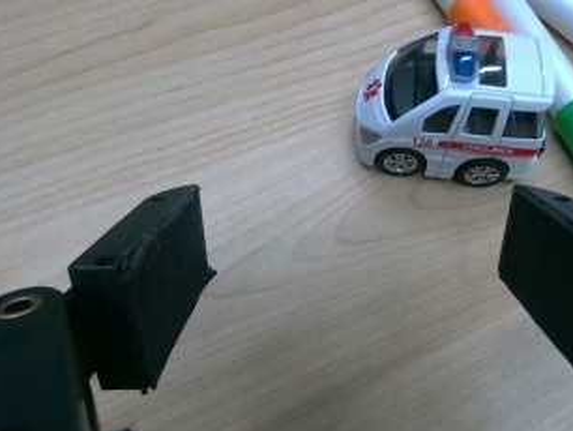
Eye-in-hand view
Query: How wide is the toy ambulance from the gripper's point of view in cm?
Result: 6.0cm.
